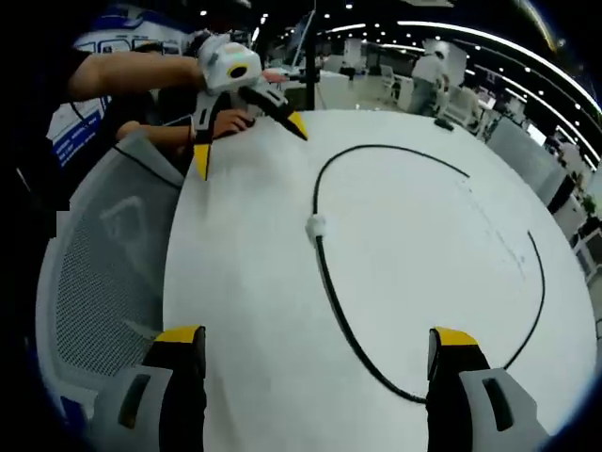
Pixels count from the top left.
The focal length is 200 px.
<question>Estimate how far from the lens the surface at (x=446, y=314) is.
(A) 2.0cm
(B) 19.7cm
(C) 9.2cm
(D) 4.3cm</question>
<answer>(B)</answer>
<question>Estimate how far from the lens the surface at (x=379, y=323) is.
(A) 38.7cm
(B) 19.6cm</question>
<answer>(B)</answer>
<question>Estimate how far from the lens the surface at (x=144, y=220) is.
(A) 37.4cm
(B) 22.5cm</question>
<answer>(B)</answer>
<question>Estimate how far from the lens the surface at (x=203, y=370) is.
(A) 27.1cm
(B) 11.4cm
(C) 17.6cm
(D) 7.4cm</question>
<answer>(D)</answer>
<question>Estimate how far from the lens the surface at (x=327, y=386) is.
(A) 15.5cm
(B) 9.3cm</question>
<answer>(A)</answer>
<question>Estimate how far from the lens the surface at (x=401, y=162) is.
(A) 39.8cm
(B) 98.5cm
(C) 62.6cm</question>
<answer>(A)</answer>
